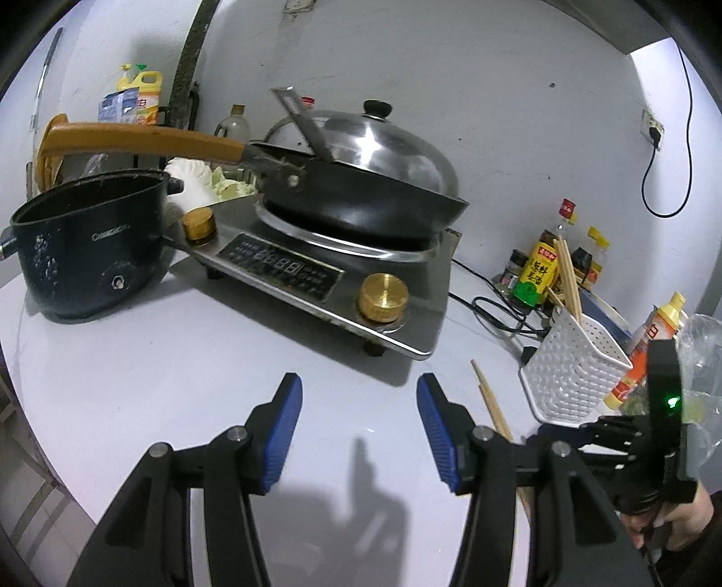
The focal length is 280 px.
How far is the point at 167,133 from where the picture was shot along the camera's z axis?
139mm

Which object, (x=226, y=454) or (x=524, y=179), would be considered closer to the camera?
(x=226, y=454)

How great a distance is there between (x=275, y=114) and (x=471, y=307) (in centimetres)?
68.1

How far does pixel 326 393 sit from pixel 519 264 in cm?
49.9

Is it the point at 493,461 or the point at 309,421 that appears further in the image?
the point at 309,421

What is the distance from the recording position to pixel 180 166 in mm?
389

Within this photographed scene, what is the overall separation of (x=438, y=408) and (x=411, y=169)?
268mm

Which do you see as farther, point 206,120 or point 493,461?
point 206,120

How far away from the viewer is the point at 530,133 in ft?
1.462

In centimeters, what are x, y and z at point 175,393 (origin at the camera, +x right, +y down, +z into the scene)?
(-15.2, 7.2, 18.8)

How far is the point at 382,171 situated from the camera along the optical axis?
0.858 feet

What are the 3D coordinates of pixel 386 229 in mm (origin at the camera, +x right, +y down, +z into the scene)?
(31, -85, 292)

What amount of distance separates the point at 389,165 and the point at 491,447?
0.275m

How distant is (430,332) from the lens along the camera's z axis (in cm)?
23.5

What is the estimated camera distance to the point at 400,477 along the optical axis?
18.5 cm

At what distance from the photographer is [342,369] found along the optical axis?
0.270 m

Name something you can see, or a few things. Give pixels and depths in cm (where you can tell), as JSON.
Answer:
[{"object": "domed steel lid", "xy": [390, 151], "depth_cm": 26.7}, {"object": "dark blue electric pot", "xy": [86, 244]}, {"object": "basket", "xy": [569, 370], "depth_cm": 23.8}, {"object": "cooker", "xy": [316, 280], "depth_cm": 25.4}, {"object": "loose chopsticks", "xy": [490, 402], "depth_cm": 27.3}]

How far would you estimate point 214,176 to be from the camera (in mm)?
484
